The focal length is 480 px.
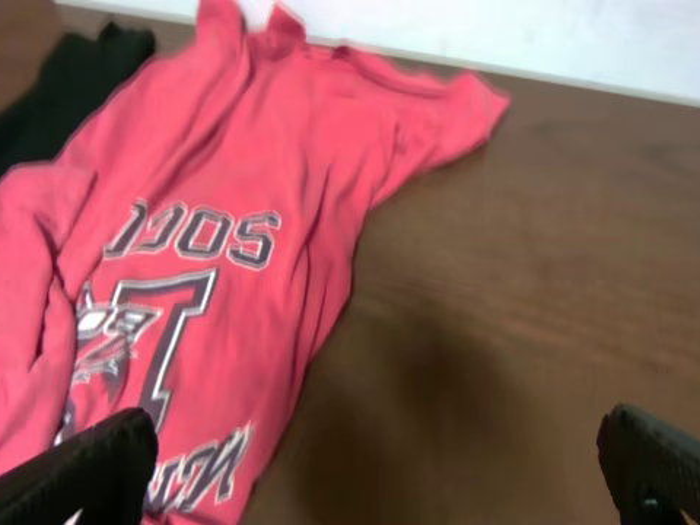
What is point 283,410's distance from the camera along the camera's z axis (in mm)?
277

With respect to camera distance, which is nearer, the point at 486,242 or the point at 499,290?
the point at 499,290

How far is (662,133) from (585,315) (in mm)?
266

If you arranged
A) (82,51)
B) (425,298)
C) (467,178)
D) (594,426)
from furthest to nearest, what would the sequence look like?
(82,51)
(467,178)
(425,298)
(594,426)

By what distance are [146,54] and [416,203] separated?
12.90 inches

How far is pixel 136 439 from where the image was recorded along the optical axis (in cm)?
9.1

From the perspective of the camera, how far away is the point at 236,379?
0.912ft

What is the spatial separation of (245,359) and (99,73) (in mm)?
352

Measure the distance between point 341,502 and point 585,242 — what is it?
270mm

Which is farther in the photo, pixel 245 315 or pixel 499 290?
pixel 499 290

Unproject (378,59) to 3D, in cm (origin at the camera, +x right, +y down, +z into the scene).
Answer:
(3.0, -20.7, 48.1)

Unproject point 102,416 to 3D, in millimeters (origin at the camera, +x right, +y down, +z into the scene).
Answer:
(-130, 81, 257)

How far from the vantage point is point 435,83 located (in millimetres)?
479

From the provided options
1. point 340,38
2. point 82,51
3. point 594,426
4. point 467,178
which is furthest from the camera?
point 340,38

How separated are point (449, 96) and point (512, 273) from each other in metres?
0.208

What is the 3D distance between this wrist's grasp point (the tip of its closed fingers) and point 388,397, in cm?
20.5

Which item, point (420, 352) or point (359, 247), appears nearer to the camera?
point (420, 352)

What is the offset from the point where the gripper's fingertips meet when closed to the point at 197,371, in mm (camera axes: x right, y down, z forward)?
(-92, 29, 182)

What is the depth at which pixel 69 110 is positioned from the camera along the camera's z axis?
43.8cm

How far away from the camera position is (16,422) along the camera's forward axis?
9.68 inches

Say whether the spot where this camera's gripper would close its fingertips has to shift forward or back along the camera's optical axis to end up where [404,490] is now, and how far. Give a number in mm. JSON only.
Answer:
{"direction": "forward", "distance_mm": 165}

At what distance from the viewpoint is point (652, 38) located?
1.522 ft

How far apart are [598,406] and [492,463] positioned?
0.268ft

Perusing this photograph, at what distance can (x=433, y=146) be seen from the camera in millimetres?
421

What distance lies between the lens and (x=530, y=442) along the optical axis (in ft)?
0.906

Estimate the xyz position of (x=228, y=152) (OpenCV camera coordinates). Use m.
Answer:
(-0.099, -0.090, 0.396)

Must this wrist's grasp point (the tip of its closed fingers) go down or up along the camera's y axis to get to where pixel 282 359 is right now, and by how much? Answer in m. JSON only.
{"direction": "down", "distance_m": 0.024}
